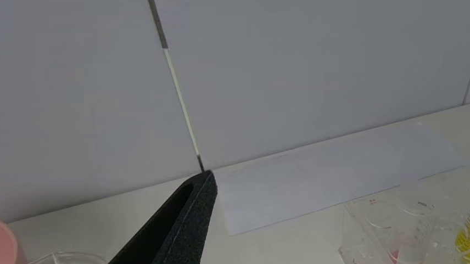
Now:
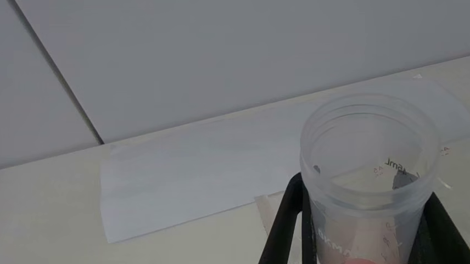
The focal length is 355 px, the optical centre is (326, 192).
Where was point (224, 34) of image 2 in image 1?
[296, 99]
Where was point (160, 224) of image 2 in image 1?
[263, 222]
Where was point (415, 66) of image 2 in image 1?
[417, 115]
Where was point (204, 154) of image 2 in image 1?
[282, 178]
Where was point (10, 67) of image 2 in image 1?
[168, 122]
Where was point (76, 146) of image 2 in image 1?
[190, 172]
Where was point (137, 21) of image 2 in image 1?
[246, 93]
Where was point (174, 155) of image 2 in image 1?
[262, 178]
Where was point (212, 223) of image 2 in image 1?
[296, 222]
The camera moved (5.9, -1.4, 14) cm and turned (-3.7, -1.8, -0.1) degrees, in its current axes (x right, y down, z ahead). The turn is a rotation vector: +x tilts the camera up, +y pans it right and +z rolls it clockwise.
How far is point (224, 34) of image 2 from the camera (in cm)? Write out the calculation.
In image 1: (296, 99)
Lens distortion: small
With the camera's turn undone = (296, 99) rotated by (3.7, 1.8, 0.1) degrees = (307, 74)
Parallax in x = 307 - 224 = 83 px
Pixels from centre = 307 - 326 = -19 px
Depth = (focal length × move right - pixels from centre × move ahead) / parallax = (355 × 5.9 - (-19) × 14) / 83 = (2094.5 - (-266)) / 83 = 2360.5 / 83 = 28.4 cm
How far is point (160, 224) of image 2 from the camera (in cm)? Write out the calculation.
In image 1: (263, 222)
Lens distortion: small
With the camera's turn undone = (263, 222) rotated by (3.7, 1.8, 0.1) degrees = (275, 199)
Parallax in x = 275 - 160 = 115 px
Pixels from centre = 275 - 326 = -51 px
Depth = (focal length × move right - pixels from centre × move ahead) / parallax = (355 × 5.9 - (-51) × 14) / 115 = (2094.5 - (-714)) / 115 = 2808.5 / 115 = 24.4 cm
